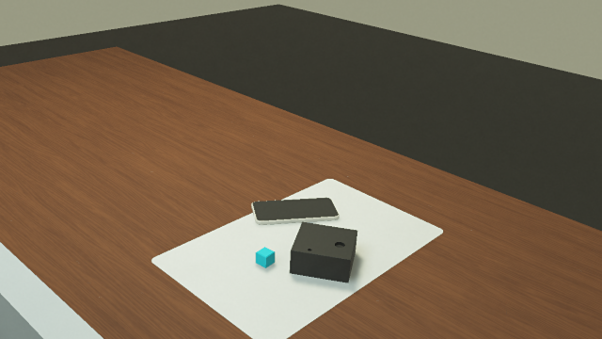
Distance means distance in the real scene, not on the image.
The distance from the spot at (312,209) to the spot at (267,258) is 18.8 cm.
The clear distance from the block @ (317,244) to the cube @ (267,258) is 2.8 cm.
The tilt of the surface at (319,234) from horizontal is 0°.
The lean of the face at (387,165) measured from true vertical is 90°.
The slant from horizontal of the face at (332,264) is 90°.
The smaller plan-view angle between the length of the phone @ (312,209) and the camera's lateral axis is 12°.
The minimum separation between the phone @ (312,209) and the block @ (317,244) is 6.3 cm.
